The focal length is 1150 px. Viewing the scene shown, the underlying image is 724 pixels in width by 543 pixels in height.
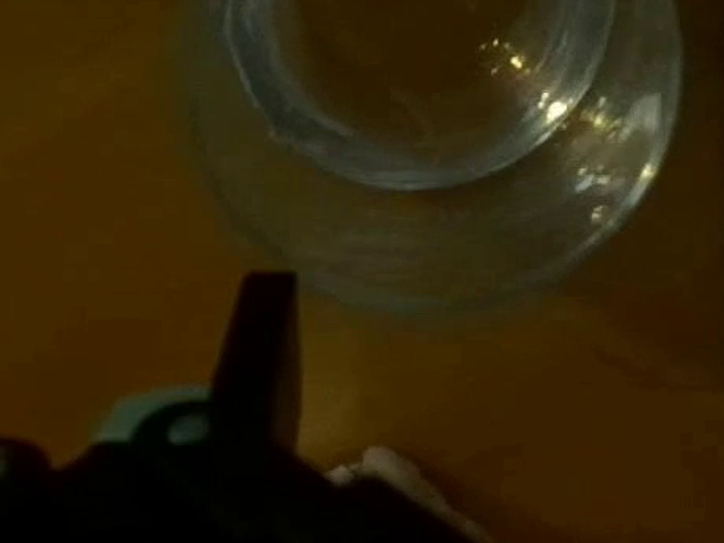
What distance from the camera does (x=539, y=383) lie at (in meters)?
0.305

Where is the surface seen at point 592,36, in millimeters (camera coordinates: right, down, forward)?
(53, -54, 258)

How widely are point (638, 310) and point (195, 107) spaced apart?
123 millimetres

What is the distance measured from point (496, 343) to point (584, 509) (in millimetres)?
57

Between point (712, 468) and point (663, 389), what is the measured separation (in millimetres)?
29

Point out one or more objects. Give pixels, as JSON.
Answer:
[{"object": "stemless clear glass", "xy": [635, 93]}]

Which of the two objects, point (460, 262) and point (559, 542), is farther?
point (559, 542)

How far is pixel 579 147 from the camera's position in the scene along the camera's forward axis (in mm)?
267

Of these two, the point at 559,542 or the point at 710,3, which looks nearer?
the point at 710,3

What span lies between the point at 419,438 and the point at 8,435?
10.9cm

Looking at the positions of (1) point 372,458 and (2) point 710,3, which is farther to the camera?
(1) point 372,458

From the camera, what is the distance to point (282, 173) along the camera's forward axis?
0.274 metres

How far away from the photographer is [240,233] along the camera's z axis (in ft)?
0.935

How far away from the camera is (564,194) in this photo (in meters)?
0.271

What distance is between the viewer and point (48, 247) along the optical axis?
0.291 meters

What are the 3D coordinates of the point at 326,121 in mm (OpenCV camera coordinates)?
(-8, -35, 270)

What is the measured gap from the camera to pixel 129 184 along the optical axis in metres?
0.284

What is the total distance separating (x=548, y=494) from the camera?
320mm
